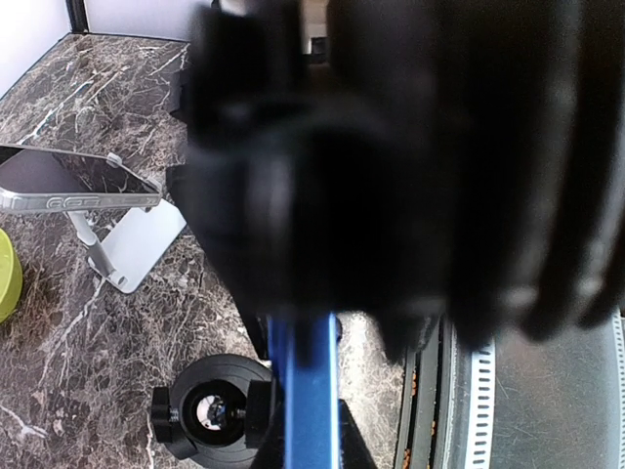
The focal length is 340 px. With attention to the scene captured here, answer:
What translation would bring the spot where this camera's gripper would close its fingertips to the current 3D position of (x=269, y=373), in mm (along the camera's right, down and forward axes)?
(-35, 73, 199)

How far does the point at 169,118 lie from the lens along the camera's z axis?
424mm

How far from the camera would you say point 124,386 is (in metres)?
0.262

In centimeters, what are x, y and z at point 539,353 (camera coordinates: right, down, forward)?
(32.3, 16.1, 36.4)

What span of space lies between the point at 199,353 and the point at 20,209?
218 mm

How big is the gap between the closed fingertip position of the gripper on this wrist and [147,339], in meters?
0.254

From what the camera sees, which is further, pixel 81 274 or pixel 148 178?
pixel 148 178

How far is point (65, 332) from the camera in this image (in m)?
0.269

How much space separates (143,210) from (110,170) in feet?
0.407

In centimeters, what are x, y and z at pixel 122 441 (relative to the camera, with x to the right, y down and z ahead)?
(-16.7, 18.8, 23.7)

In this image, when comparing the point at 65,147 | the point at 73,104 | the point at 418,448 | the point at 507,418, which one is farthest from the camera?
the point at 73,104

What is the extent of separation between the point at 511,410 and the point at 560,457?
0.431 ft

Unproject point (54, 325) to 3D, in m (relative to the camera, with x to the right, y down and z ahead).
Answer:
(-0.256, 0.092, 0.268)

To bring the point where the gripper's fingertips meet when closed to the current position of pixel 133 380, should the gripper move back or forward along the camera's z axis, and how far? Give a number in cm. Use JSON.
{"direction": "forward", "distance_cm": 17.5}

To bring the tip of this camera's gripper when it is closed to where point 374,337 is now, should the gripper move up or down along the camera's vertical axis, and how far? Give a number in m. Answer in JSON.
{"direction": "down", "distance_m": 0.053}

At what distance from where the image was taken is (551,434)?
1.011 ft

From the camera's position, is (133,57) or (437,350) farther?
(133,57)

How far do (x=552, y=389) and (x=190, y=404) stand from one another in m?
0.472

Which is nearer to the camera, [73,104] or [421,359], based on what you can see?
[421,359]

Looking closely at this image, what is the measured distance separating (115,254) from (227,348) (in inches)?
5.98

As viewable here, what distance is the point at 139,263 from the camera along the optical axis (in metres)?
0.315

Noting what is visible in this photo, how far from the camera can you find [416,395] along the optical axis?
317mm

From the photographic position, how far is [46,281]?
0.286 m

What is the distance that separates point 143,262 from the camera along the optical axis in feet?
1.041

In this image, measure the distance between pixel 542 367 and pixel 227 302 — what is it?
419 millimetres

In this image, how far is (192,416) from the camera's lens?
10.7 cm

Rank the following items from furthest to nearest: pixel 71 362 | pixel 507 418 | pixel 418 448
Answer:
pixel 507 418 → pixel 418 448 → pixel 71 362
